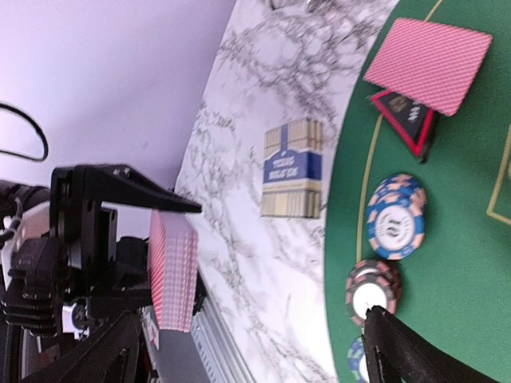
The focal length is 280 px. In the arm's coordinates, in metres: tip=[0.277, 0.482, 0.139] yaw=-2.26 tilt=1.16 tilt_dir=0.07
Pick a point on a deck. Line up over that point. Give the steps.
Deck: pixel (174, 270)
Spot straight below the gripper: (397, 293)
Error right in the picture ≈ -0.053 m
Error up in the picture ≈ 0.020 m
Picture right, in the arm's axes = (cos(yaw), sin(yaw)) = (cos(-2.26), sin(-2.26)) = (-0.636, -0.772)
Picture up, in the arm's axes = (-sin(yaw), cos(yaw)) = (0.772, -0.636)
Move = error right × picture right + error up × picture up = -0.053 × (-0.636, -0.772) + 0.020 × (0.772, -0.636) = (0.049, 0.028) m
Goal = tip + move = (0.277, 0.482) + (0.049, 0.028) = (0.326, 0.510) m
Length of the move = √(0.049² + 0.028²) = 0.056 m
Lined up before the move (within 0.02 m)? 0.056 ≥ 0.02, so no
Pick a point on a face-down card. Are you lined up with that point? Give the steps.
Face-down card: pixel (429, 53)
Spot straight below the gripper: (397, 293)
Error right in the picture ≈ 0.057 m
Error up in the picture ≈ 0.151 m
Picture right, in the arm's axes = (cos(yaw), sin(yaw)) = (cos(-2.26), sin(-2.26)) = (-0.636, -0.772)
Picture up, in the arm's axes = (-sin(yaw), cos(yaw)) = (0.772, -0.636)
Move = error right × picture right + error up × picture up = 0.057 × (-0.636, -0.772) + 0.151 × (0.772, -0.636) = (0.080, -0.140) m
Goal = tip + move = (0.277, 0.482) + (0.080, -0.140) = (0.357, 0.342) m
Length of the move = √(0.080² + (-0.140)²) = 0.161 m
Lined up (within 0.02 m)? 0.161 ≥ 0.02, so no
